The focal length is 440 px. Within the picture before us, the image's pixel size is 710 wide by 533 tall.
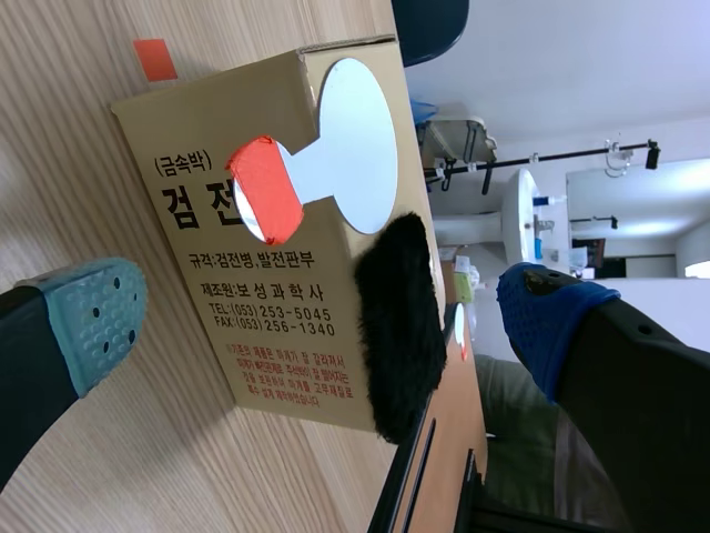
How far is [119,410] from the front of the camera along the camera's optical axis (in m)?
0.197

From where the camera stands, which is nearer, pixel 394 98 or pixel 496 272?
pixel 394 98

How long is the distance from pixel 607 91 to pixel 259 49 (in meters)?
2.026

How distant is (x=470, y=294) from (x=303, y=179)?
222.1 centimetres

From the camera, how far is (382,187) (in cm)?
20.0

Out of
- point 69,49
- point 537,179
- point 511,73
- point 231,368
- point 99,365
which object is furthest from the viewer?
point 537,179

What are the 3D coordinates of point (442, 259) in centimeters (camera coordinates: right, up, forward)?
(41.6, 2.4, 225.2)

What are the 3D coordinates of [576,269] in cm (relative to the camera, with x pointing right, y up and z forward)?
(113.6, -2.8, 228.3)

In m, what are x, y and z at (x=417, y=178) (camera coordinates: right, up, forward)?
(0.032, 0.048, 0.246)

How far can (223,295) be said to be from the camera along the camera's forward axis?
0.215 meters

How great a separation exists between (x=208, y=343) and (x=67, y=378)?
16.4 centimetres

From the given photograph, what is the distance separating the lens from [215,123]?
0.167 metres

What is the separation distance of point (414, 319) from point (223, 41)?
0.664 ft

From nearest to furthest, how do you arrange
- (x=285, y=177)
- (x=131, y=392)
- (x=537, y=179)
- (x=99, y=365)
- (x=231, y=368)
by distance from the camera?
(x=99, y=365) → (x=285, y=177) → (x=131, y=392) → (x=231, y=368) → (x=537, y=179)

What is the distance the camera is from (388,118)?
0.679ft

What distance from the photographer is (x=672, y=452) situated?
6.4 cm

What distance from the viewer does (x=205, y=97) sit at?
163mm

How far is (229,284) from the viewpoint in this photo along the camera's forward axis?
0.684 ft

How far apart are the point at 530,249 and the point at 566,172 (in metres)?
0.474

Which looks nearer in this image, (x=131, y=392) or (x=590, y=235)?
(x=131, y=392)

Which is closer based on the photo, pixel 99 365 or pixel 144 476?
pixel 99 365

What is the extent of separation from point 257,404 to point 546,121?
2.278 meters

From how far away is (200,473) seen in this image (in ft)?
0.781
